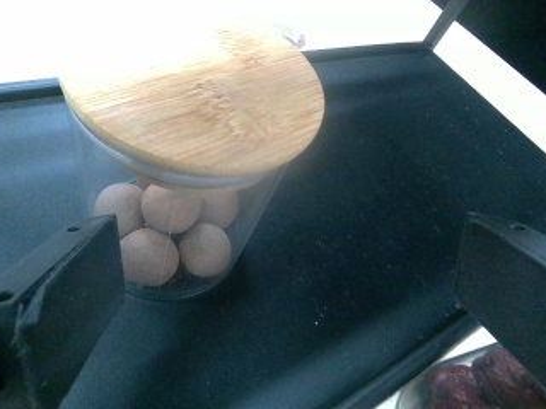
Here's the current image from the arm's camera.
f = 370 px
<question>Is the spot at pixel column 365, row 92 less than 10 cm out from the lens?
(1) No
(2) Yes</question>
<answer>1</answer>
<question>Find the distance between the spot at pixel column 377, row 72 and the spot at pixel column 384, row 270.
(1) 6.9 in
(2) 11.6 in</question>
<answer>1</answer>
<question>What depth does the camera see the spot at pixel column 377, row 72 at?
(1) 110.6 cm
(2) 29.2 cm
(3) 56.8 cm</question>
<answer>2</answer>
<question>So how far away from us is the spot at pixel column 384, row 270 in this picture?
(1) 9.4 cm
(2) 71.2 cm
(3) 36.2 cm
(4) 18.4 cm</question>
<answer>4</answer>
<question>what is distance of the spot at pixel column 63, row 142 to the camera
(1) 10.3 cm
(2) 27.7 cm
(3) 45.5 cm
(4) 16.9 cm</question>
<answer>4</answer>
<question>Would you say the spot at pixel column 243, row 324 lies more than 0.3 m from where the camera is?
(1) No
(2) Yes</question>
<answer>1</answer>
